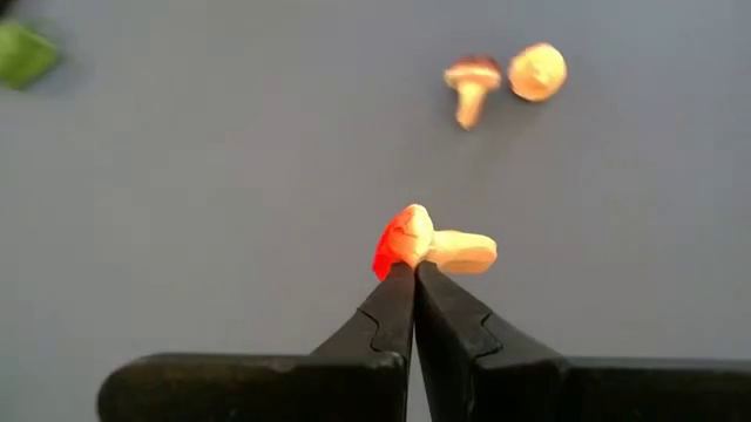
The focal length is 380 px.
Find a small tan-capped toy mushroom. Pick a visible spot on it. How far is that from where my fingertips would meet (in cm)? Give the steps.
Where the fingertips would meet: at (414, 281), depth ≈ 11.0 cm
Small tan-capped toy mushroom: at (538, 70), depth ≈ 19.3 cm
Forward = object depth - fingertip depth = 19.3 - 11.0 = 8.3 cm
Right of the fingertips ≈ 7.1 cm
Down from the fingertips ≈ -9.3 cm
Straight-line distance = √(forward² + right² + down²) = √(8.3² + 7.1² + (-9.3)²) = 14.3 cm
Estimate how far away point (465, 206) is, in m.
0.191
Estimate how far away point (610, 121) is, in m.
0.200
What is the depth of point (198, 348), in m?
0.180
